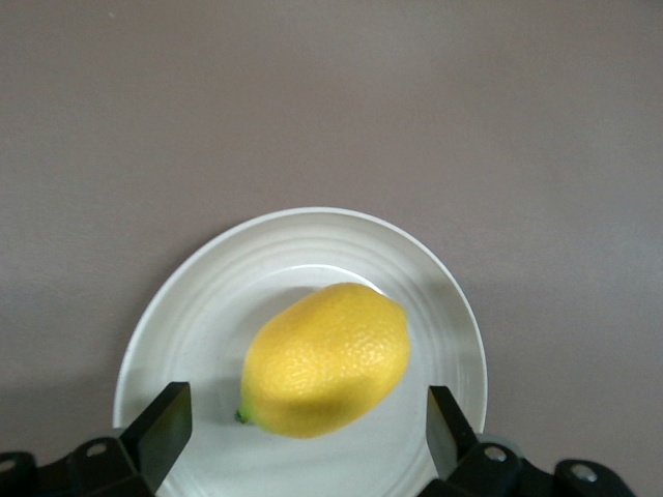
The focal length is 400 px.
Input: Please report the offset of the dimpled lemon from the fingertips as a signed x, y, z triple in cm along the camera axes x forward, y left, z up.
Output: (0.2, -1.0, 2.0)
